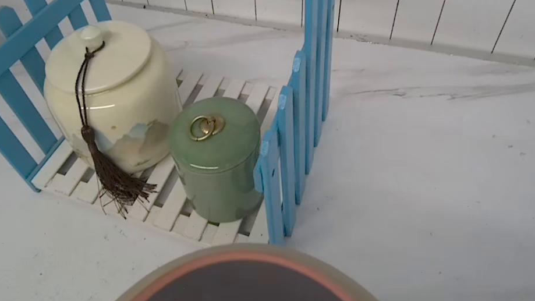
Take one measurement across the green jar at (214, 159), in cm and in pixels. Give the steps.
Real size ≈ 11.3 cm
Endpoints: (213, 97), (216, 223)
Size in pixels = √((216 - 213)² + (223 - 97)²) = 126 px
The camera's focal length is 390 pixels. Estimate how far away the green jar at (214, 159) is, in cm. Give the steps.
Depth = focal length × real size / size in pixels = 390 × 11.3 / 126 = 35.0 cm
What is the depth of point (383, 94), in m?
0.497
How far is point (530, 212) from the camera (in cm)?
37.6
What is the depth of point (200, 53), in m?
0.602
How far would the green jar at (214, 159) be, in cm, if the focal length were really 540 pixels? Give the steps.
Depth = focal length × real size / size in pixels = 540 × 11.3 / 126 = 48.4 cm
